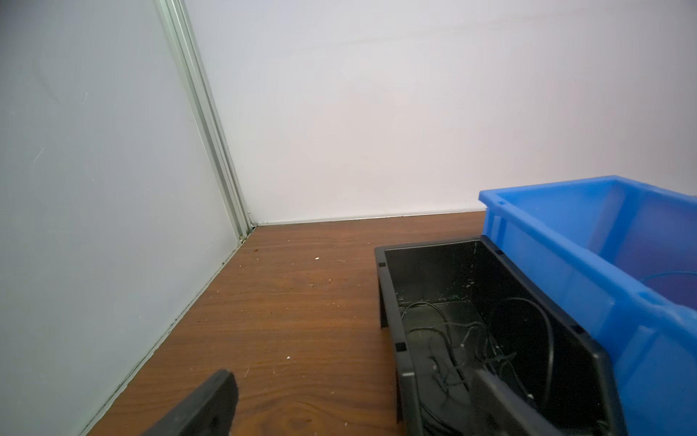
What's the z-distance of pixel x=441, y=365 from the camera?
[A] 0.225 m [B] 0.753 m [C] 0.504 m [D] 0.336 m

[A] 0.225 m

How much farther into the scene does pixel x=109, y=76 lie than pixel x=169, y=397?
[A] 0.062 m [B] 0.086 m

[A] 0.062 m

Find the distance between pixel x=230, y=329 and the camera.
[A] 0.459 m [B] 0.129 m [C] 0.301 m [D] 0.197 m

[C] 0.301 m

i need the depth for pixel x=510, y=399
[A] 0.279 m [B] 0.038 m [C] 0.144 m [D] 0.074 m

[D] 0.074 m

